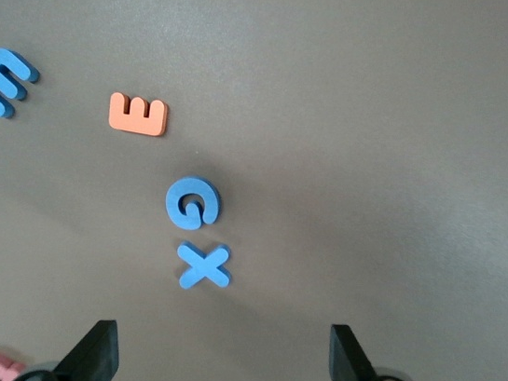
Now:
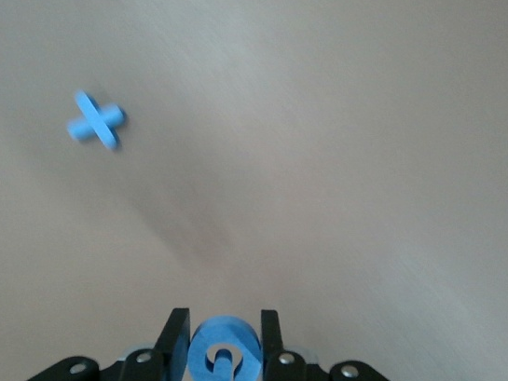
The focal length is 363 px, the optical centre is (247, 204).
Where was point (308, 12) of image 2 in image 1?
[366, 81]
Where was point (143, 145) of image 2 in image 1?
[237, 257]
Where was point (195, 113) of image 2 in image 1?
[279, 212]
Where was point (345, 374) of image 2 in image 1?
on the gripper
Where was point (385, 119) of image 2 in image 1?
[472, 162]
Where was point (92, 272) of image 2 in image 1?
[225, 380]
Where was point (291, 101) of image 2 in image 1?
[372, 173]
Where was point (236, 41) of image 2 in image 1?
[300, 132]
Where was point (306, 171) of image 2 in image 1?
[405, 234]
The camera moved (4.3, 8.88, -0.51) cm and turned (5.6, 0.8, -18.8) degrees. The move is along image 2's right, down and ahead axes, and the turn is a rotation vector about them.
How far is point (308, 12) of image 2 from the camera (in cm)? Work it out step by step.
Same point in image 1: (366, 81)
Lens distortion: small
With the camera's turn undone = (366, 81) rotated by (-5.6, -0.8, 18.8) degrees = (385, 162)
Parallax in y = 162 - 12 = 150 px
Pixels from centre = 162 - 204 = -42 px
Depth = (focal length * move down - pixels from centre * move ahead) / parallax = (363 * 8.88 - (-42) * (-0.51)) / 150 = (3223.44 - 21.42) / 150 = 3202.02 / 150 = 21.3 cm
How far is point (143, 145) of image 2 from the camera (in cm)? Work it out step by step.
Same point in image 1: (237, 257)
Lens distortion: small
With the camera's turn undone = (237, 257) rotated by (-5.6, -0.8, 18.8) degrees = (209, 286)
Parallax in y = 286 - 145 = 141 px
Pixels from centre = 286 - 204 = 82 px
Depth = (focal length * move down - pixels from centre * move ahead) / parallax = (363 * 8.88 - 82 * (-0.51)) / 141 = (3223.44 - (-41.82)) / 141 = 3265.26 / 141 = 23.2 cm
